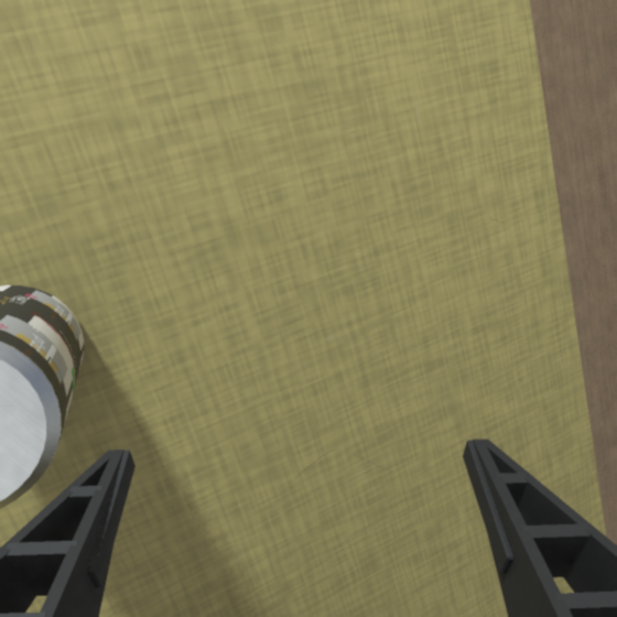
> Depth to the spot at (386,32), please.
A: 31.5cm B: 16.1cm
A
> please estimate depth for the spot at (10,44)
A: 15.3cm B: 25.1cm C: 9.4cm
B
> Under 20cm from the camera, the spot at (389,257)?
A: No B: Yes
A
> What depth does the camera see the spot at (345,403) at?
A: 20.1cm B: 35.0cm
B
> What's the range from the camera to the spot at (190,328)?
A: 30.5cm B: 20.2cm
A
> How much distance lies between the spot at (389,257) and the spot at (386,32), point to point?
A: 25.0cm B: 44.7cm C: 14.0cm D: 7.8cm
C
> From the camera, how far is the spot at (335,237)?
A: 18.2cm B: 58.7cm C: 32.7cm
C
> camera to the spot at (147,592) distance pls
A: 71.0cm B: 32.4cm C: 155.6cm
B
